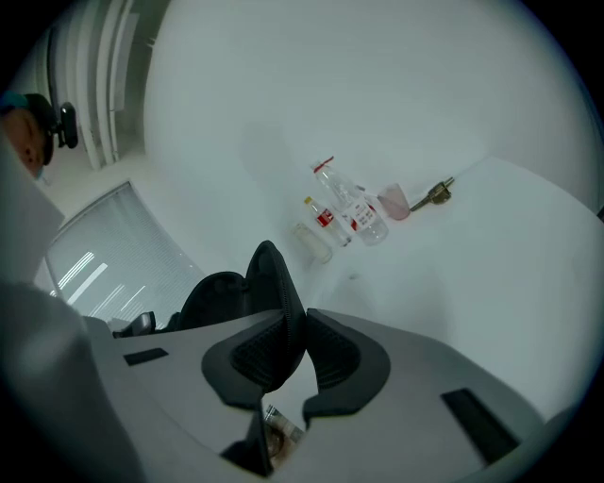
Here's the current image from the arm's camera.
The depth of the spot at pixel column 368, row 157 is 36.8 cm.
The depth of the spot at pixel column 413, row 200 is 37.0 cm.
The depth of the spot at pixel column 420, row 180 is 33.5 cm.
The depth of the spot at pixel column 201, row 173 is 70.6 cm.
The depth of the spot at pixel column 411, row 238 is 31.6 cm.
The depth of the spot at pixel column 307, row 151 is 43.5 cm.
